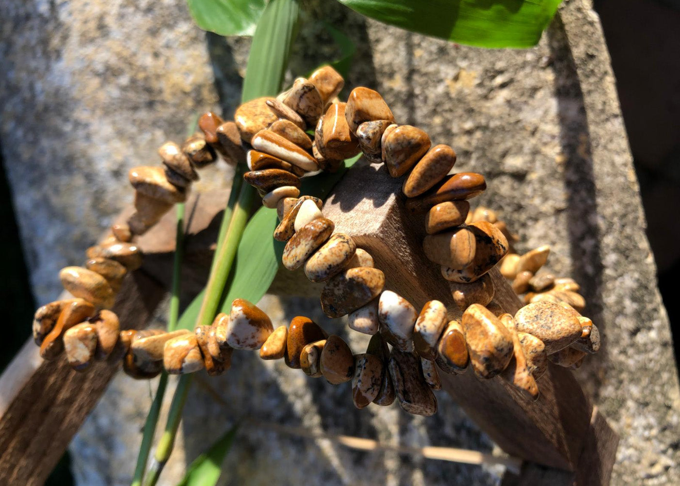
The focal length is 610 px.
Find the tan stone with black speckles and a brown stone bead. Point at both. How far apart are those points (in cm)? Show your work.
Tan stone with black speckles: at (486, 341), depth ≈ 8.4 cm
Brown stone bead: at (518, 364), depth ≈ 8.5 cm
Difference in the image plane ≈ 0.6 cm
Depth difference = 8.5 - 8.4 = 0.1 cm
Distance = √(difference in the image plane² + depth difference²) = √(0.6² + 0.1²) = 0.6 cm
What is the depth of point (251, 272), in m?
0.117
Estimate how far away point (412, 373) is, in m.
0.095
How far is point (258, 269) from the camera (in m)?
0.116
